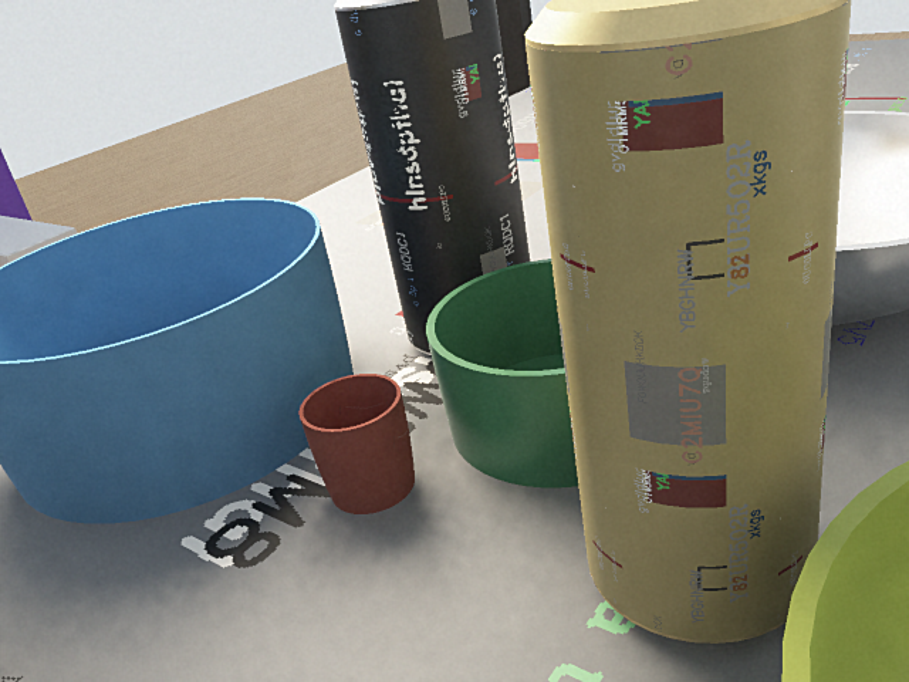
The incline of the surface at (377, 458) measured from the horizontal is 88°.
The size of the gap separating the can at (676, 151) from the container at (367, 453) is 6 centimetres.
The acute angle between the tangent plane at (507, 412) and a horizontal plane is 88°.
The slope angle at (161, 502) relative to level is 85°.
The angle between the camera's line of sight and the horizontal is 28°.
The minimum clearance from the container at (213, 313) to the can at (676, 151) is 11 centimetres.
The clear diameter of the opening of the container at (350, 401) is 3 centimetres.
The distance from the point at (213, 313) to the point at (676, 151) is 15 centimetres.
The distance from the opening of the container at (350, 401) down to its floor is 3 centimetres.
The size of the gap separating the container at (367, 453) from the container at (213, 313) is 2 centimetres.
